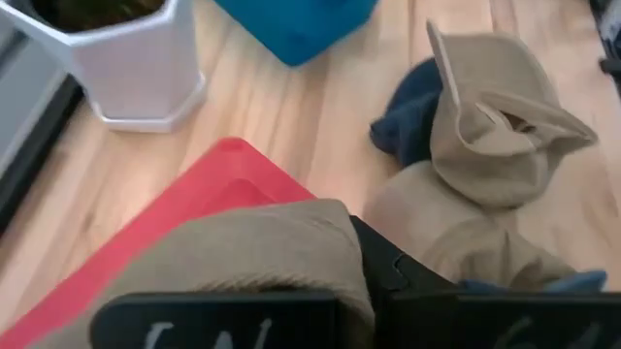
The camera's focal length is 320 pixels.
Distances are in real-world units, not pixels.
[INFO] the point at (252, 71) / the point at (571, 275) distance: 41.2 cm.
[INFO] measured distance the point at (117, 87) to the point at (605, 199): 57.9 cm.
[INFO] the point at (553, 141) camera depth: 30.1 cm.
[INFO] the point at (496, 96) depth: 37.2 cm.
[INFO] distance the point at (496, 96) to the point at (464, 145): 15.6 cm.
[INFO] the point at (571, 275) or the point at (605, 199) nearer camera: The point at (571, 275).
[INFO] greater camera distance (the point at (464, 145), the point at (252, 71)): The point at (252, 71).
